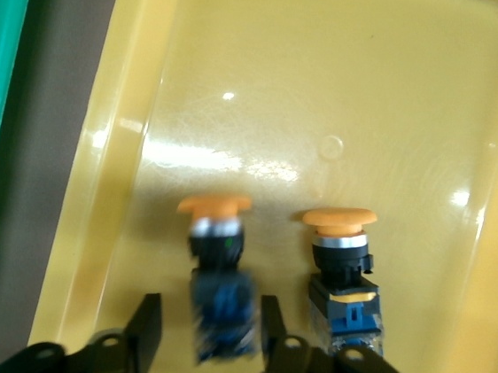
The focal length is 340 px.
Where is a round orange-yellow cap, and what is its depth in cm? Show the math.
Location: (332, 221)
Endpoints: (305, 222), (371, 222)
Size in pixels = 371 − 305 = 66 px
Real size ≈ 3.5 cm
Distance from the camera = focal length × real size / size in pixels = 340 × 3.5 / 66 = 18.0 cm
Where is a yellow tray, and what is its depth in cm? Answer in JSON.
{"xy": [299, 95], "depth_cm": 20.3}
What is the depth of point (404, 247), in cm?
21.2
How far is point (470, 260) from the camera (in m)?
0.214
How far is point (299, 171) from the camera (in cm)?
20.5
